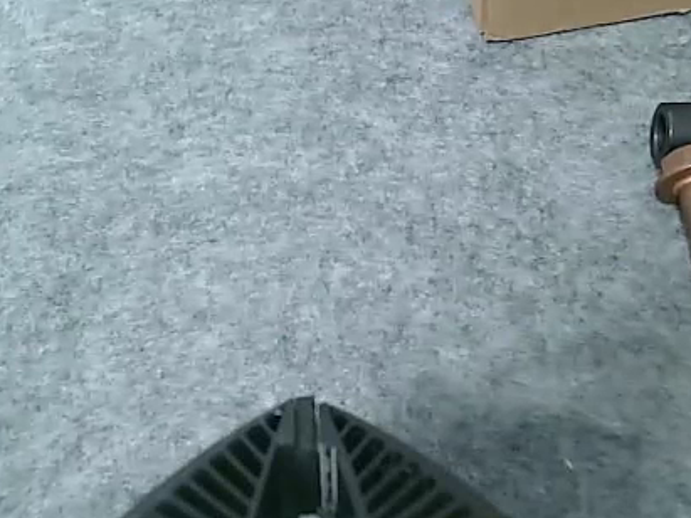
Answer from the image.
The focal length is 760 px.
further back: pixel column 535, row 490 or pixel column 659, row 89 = Pixel column 659, row 89.
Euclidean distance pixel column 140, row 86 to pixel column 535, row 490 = 18 centimetres.
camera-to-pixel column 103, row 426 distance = 19 centimetres.
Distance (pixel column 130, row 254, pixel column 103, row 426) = 5 centimetres.
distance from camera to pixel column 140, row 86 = 26 centimetres.
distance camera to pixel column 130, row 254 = 22 centimetres.
